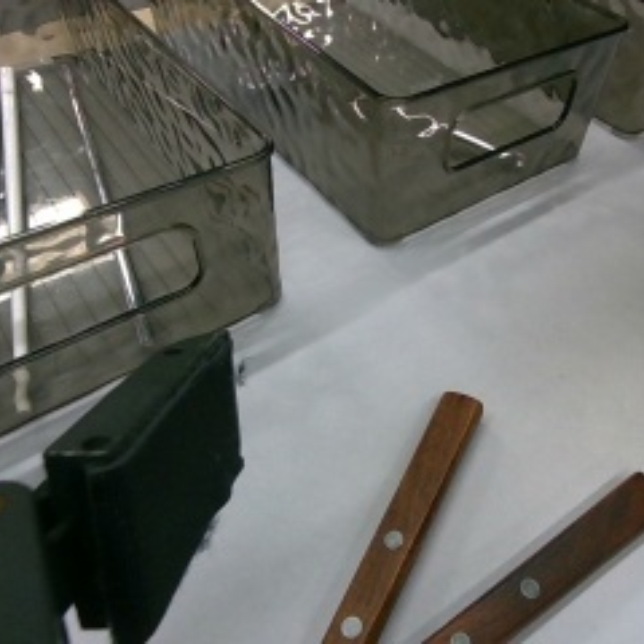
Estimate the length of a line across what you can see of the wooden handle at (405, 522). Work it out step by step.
Actual size ≈ 1.3 cm
Endpoints: (386, 513), (425, 532)
Size in pixels = √((425 − 386)² + (532 − 513)²) = 43 px
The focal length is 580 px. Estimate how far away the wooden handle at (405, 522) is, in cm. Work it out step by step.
Distance = focal length × actual size ÷ size in pixels = 580 × 1.3 ÷ 43 = 17.5 cm
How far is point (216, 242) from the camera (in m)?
0.203
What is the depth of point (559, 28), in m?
0.314
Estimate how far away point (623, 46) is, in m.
0.331
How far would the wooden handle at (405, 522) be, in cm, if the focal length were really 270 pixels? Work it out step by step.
Distance = focal length × actual size ÷ size in pixels = 270 × 1.3 ÷ 43 = 8.2 cm
